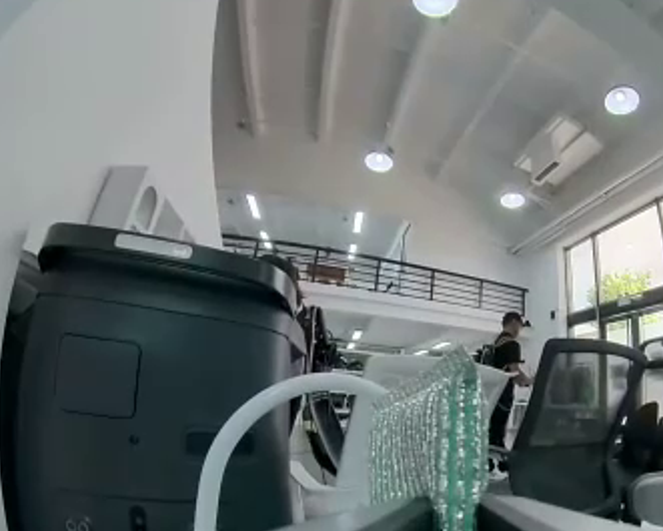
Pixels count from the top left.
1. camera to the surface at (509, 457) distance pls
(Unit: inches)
Approx. 23.3 in
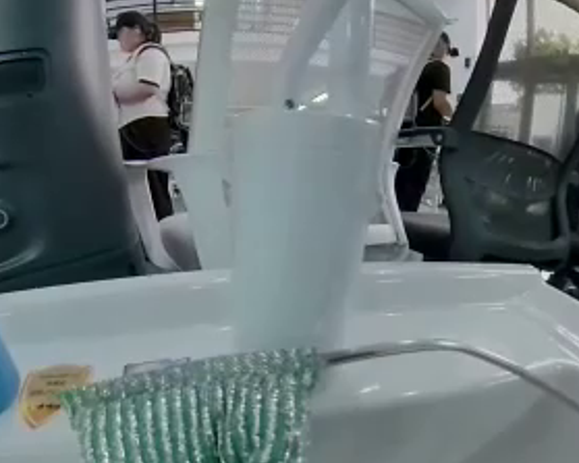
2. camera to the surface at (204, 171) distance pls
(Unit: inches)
Approx. 19.1 in
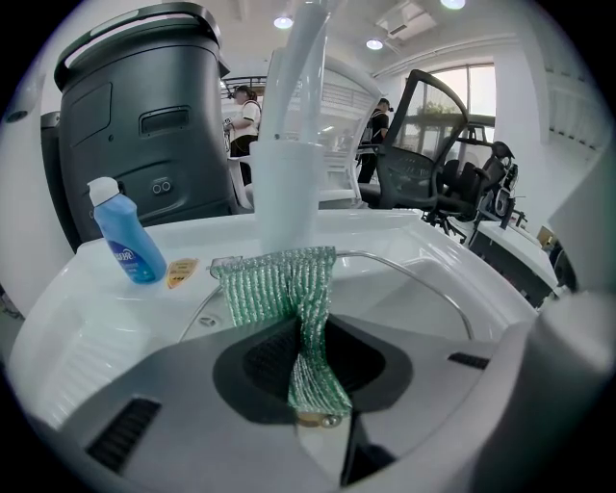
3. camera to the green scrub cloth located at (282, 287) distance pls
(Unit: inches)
Approx. 4.1 in
